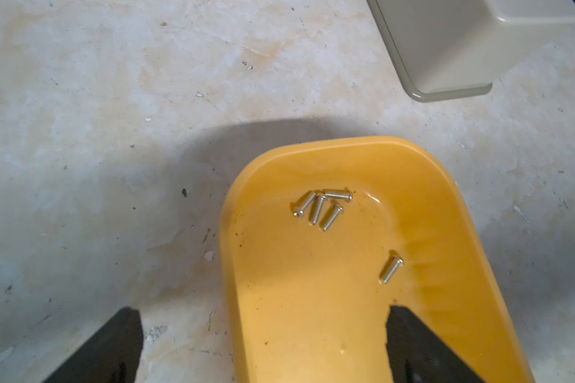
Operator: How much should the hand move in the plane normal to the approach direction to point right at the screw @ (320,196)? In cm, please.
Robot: Right 3.5 centimeters / down 5.0 centimeters.
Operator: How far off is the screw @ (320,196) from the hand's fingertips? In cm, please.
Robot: 14.7 centimeters.
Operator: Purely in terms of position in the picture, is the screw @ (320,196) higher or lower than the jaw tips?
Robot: Higher.
